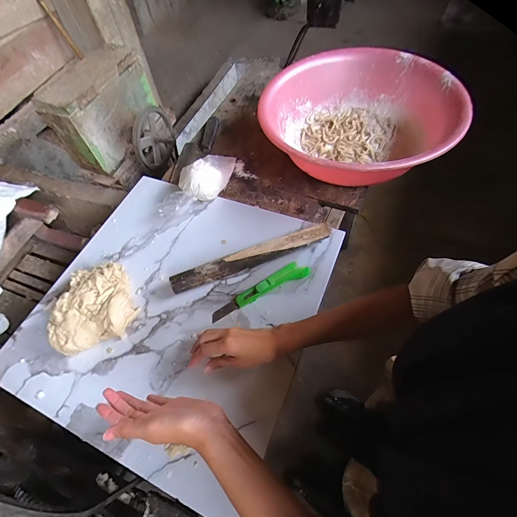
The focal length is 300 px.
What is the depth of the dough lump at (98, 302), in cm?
54.0
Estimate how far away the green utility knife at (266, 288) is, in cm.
54.4
